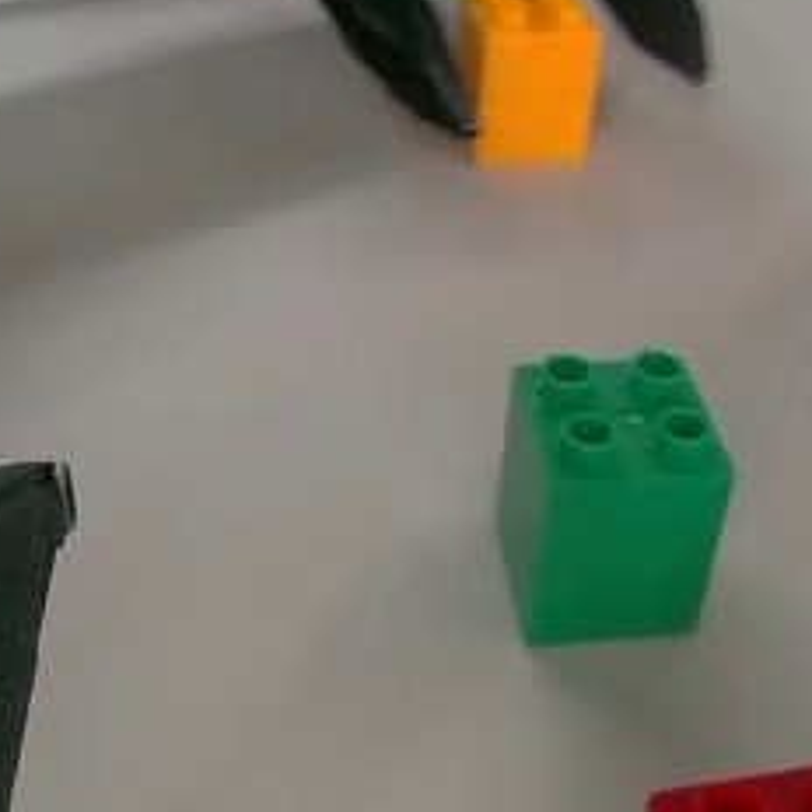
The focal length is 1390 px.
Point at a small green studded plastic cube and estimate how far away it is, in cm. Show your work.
Position in the image: (617, 463)
Endpoints: (610, 363), (621, 636)
Size in the image = sqrt((621 - 610)^2 + (636 - 363)^2) = 273 px
Real size ≈ 4.6 cm
Distance from the camera = focal length * real size / size in the image = 1390 * 4.6 / 273 = 23.4 cm
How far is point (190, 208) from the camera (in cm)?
33.6
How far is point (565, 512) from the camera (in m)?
0.218
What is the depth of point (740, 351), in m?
0.307
